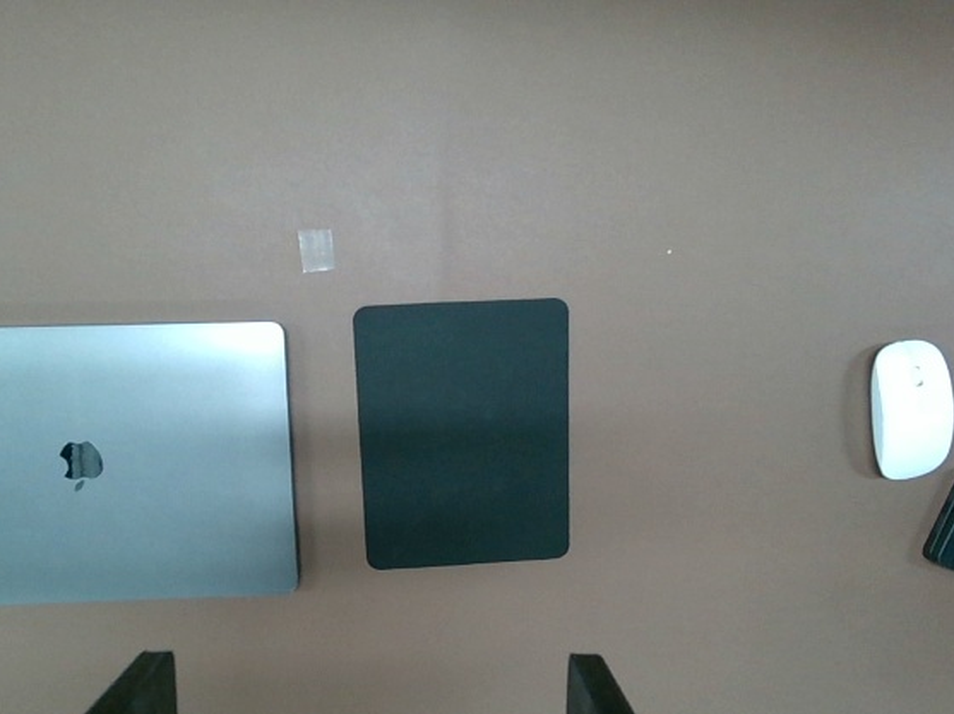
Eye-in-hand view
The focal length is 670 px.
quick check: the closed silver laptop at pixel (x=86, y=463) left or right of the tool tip left
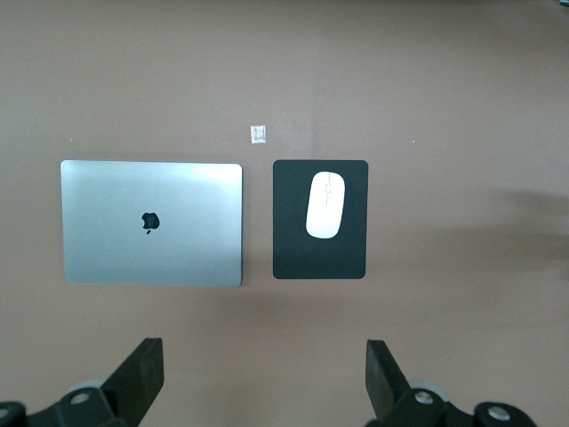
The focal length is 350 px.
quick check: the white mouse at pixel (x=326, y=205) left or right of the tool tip right
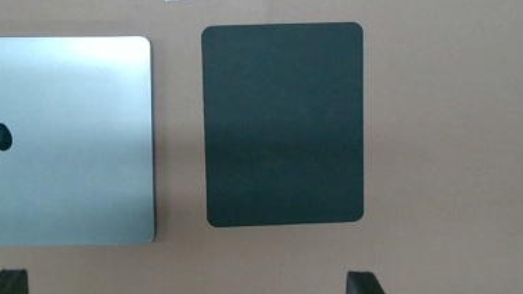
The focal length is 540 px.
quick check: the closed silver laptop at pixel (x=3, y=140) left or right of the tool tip left
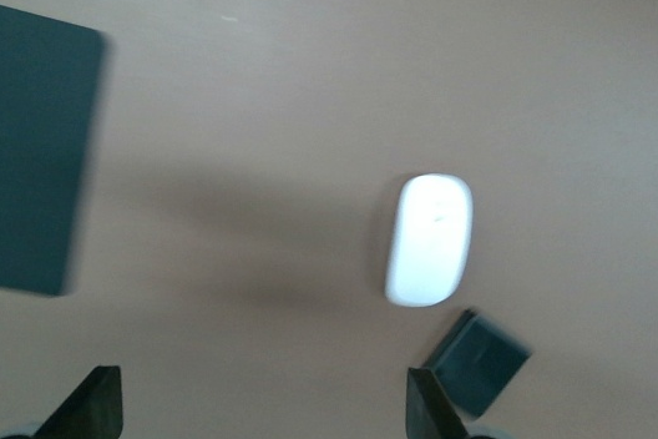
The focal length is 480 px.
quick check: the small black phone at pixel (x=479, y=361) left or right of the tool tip right
